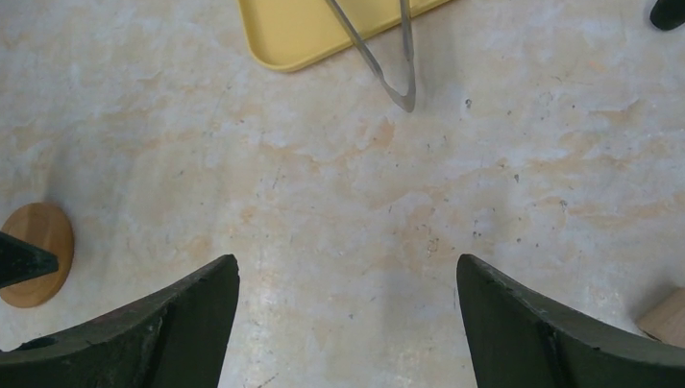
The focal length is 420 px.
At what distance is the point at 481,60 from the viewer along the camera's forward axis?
0.264m

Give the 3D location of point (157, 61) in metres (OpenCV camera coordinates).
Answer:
(-0.158, -0.113, 0.362)

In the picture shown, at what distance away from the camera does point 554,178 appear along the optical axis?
0.236 m

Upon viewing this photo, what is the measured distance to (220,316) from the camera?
0.126 meters

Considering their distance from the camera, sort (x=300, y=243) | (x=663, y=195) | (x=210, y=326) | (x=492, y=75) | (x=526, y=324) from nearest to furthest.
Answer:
(x=526, y=324) → (x=210, y=326) → (x=663, y=195) → (x=492, y=75) → (x=300, y=243)

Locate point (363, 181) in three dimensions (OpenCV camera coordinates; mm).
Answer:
(14, -8, 276)

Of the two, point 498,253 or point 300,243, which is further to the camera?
point 300,243

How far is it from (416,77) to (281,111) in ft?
0.329

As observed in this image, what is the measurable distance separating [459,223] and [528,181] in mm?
47

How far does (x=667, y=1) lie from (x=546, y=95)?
0.245ft

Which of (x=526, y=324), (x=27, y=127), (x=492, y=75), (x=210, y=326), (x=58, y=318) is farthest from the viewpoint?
(x=27, y=127)

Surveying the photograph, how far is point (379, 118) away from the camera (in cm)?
28.1

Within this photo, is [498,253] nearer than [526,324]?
No

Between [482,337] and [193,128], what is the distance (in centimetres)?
28.5

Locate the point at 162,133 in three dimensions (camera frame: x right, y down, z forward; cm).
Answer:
(-14.6, -5.0, 34.5)

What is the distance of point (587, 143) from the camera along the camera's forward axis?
0.233 meters

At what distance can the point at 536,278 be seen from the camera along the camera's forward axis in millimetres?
229

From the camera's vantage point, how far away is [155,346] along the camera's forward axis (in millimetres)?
85

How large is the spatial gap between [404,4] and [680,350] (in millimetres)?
267

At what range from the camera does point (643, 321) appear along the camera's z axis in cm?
20.3

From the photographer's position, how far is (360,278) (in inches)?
10.41

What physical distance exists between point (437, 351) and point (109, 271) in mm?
265

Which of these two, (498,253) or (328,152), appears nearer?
(498,253)
